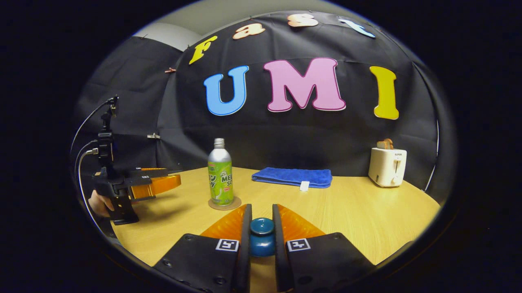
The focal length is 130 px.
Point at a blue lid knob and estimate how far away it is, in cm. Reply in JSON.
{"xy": [261, 232], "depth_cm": 8.9}
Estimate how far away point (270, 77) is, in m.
0.59
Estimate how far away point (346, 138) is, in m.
0.52
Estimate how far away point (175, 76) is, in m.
0.77
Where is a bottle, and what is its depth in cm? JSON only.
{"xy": [220, 173], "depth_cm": 31.9}
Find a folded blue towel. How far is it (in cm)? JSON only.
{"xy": [292, 177], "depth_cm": 55.5}
